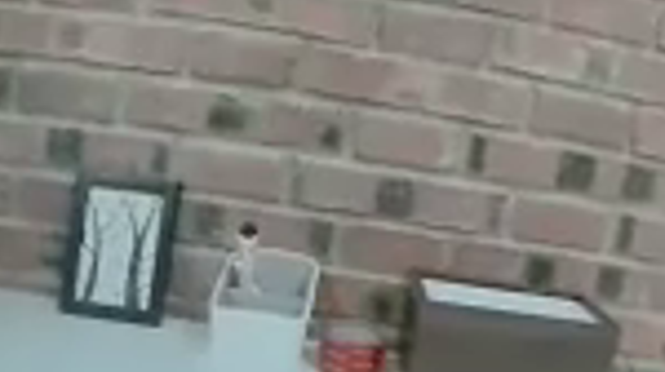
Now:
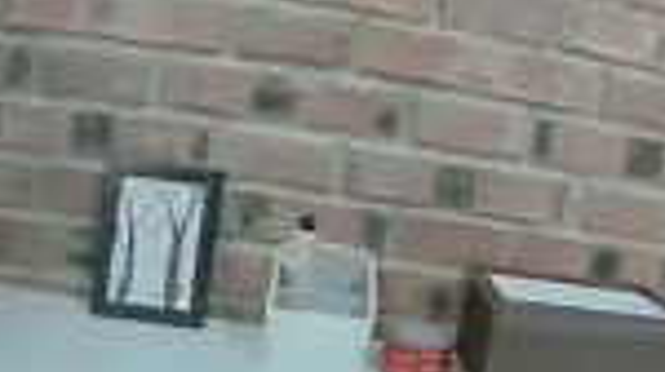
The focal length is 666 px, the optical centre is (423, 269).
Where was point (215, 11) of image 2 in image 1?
[173, 37]
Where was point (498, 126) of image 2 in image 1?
[434, 141]
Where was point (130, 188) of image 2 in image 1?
[97, 197]
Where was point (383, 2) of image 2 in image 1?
[326, 28]
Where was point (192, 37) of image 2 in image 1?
[153, 61]
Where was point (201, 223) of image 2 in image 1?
[160, 230]
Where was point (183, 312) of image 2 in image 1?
[143, 310]
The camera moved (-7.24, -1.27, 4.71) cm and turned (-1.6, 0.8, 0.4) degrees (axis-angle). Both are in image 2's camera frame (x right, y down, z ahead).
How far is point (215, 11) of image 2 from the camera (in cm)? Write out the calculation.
Match in image 1: (173, 37)
Lens distortion: too large to triangulate
Estimated depth ≈ 58.6 cm
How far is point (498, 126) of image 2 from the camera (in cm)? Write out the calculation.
Match in image 1: (434, 141)
Lens distortion: small
With the camera's turn undone = (434, 141) rotated by (1.6, -0.8, -0.4) degrees = (424, 122)
Parallax in x = 424 - 498 = -74 px
Pixels from centre = 424 - 423 = 1 px
Depth = (focal length · move right - pixels from centre · move ahead) / parallax = (666 · (-7.24) - 1 · 4.71) / (-74) = (-4821.84 - 4.71) / (-74) = -4826.55 / (-74) = 65.2 cm
